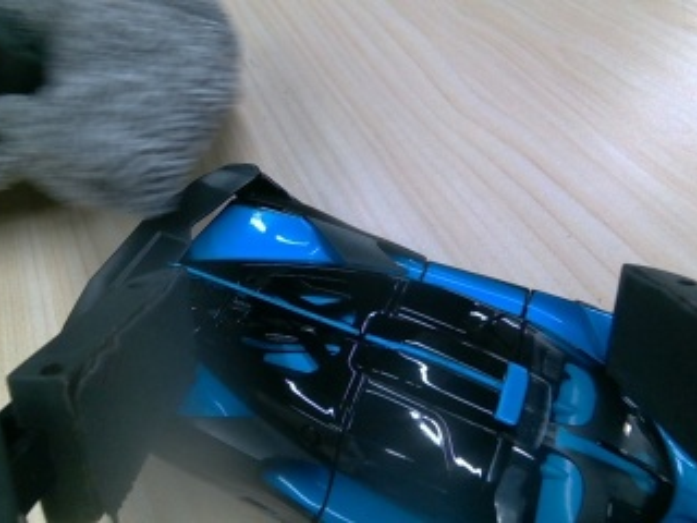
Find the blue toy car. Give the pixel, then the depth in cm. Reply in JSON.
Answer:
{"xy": [377, 360], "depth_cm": 8.4}

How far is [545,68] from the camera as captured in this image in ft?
0.623

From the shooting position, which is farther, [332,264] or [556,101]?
[556,101]

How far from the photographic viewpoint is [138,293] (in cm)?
7.2

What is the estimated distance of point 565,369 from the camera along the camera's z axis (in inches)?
3.38

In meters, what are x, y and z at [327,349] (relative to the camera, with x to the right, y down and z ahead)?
(-0.004, 0.016, 0.087)

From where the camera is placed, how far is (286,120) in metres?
0.178

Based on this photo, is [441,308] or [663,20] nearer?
[441,308]

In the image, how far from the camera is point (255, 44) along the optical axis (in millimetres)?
210

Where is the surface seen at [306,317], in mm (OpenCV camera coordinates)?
(-8, 11, 92)

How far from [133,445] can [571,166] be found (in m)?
0.150

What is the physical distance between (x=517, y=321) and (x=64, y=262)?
13.0 cm

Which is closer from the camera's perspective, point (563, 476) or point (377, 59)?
point (563, 476)

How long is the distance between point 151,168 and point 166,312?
0.140 ft

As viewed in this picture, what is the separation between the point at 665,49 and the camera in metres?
0.194

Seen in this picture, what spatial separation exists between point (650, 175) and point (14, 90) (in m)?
0.190

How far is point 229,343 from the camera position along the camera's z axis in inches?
3.54

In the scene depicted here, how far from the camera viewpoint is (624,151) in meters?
0.160
